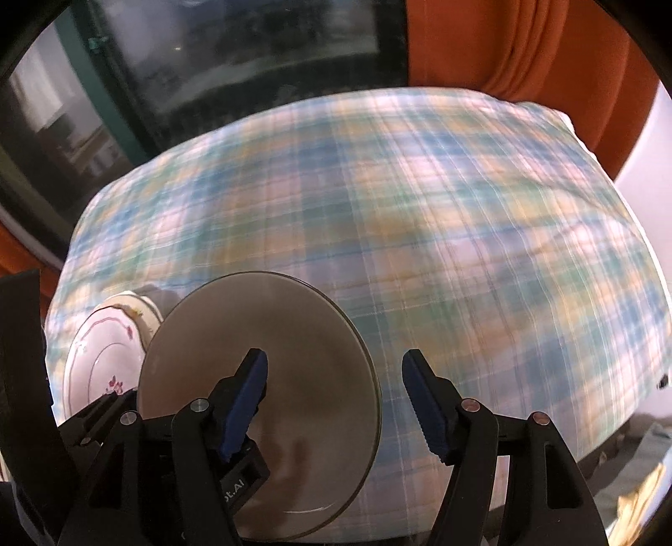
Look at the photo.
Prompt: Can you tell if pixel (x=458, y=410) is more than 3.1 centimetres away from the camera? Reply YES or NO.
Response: YES.

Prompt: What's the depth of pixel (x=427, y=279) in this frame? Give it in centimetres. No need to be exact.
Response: About 22 centimetres.

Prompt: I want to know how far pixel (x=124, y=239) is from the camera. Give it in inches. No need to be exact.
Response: It's roughly 12 inches from the lens.

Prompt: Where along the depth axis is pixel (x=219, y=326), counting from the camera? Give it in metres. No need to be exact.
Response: It's 0.13 metres away.

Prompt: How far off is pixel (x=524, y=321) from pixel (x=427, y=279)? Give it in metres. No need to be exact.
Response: ~0.10 metres

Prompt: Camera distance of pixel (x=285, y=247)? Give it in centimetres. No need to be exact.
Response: Looks like 25 centimetres.

